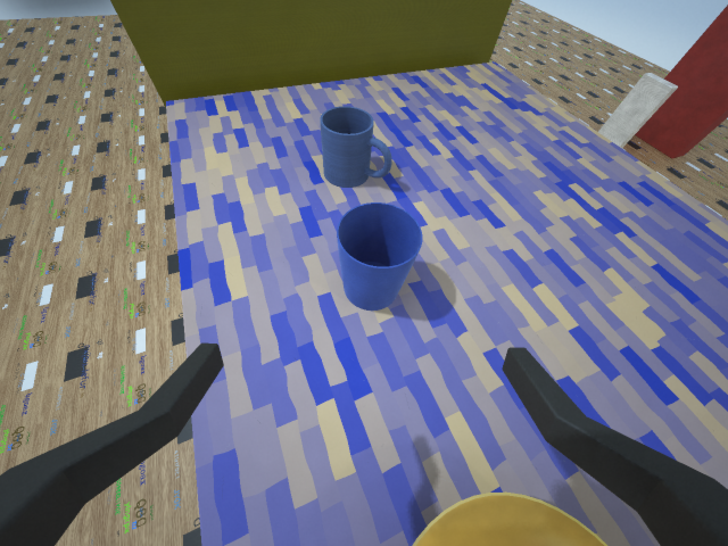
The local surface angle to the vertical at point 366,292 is 4°.
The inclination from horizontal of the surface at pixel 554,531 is 50°.
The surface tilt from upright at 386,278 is 3°.
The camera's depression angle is 57°.
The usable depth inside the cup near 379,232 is 3 inches.
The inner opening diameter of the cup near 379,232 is 3 inches.
